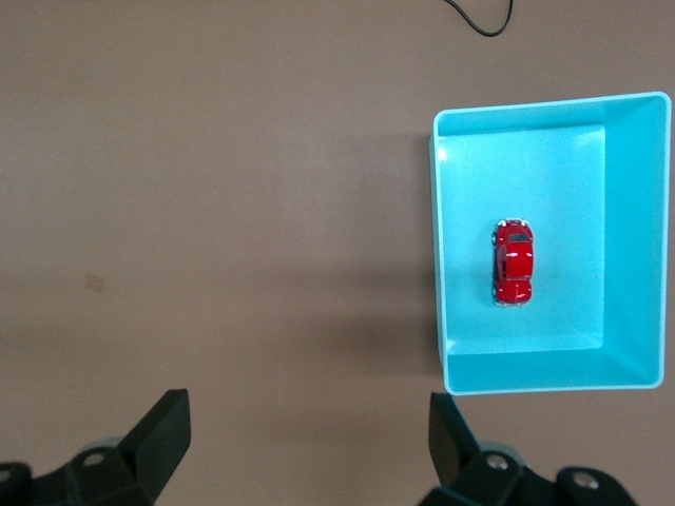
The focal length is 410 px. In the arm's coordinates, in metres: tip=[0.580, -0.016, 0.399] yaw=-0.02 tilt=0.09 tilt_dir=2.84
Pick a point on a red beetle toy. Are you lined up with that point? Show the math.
Red beetle toy: at (512, 237)
Where the gripper would land: (354, 271)
Offset right in the image: about 0.199 m
Offset up in the image: about 0.047 m
Image right, in the arm's axes = (cos(yaw), sin(yaw)) = (cos(-0.02), sin(-0.02)) = (1.000, -0.020)
Image up, in the arm's axes = (-sin(yaw), cos(yaw)) = (0.020, 1.000)
Move = offset right * image right + offset up * image up = 0.199 * (1.000, -0.020) + 0.047 * (0.020, 1.000) = (0.200, 0.043) m
Target = tip + move = (0.580, -0.016) + (0.200, 0.043) = (0.780, 0.027) m
Distance to move = sqrt(0.200^2 + 0.043^2) = 0.205 m
Lined up (within 0.02 m)? 0.205 >= 0.02, so no
